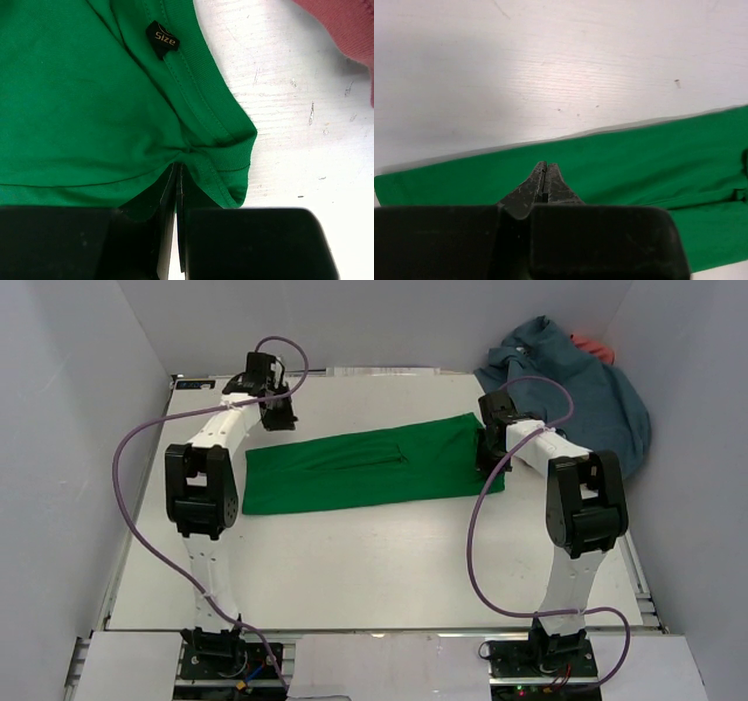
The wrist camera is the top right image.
Input: Checking: how far is the green shirt at (637, 157) from my camera right now, in cm?
Output: Approx. 23.9 centimeters
Input: I want to know how far the spot at (395, 168) is from the camera. Use cm.
Output: Approx. 19.0 centimeters
Input: Between the spot at (687, 186) and the green shirt at (637, 157), how far is it, in cm?
Output: Approx. 8.0 centimeters
Input: Please report the distance between the lens and the spot at (713, 120). Use cm.
Output: Approx. 24.7 centimeters
Input: From the camera, how far is the spot at (575, 16), in cm?
Output: Approx. 19.0 centimeters
Input: Tell me the distance between the spot at (575, 16) and the spot at (395, 168). Use cm.
Output: Approx. 19.7 centimeters
